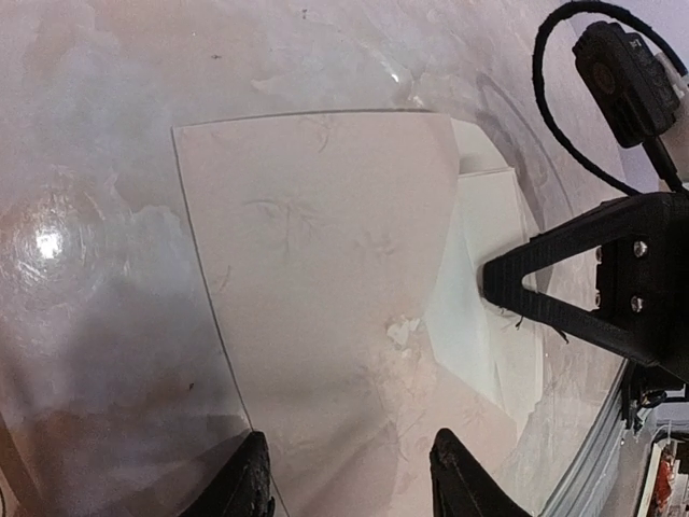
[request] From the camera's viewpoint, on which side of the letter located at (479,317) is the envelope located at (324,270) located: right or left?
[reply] left
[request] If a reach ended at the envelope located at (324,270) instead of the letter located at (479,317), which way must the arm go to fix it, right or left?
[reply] right
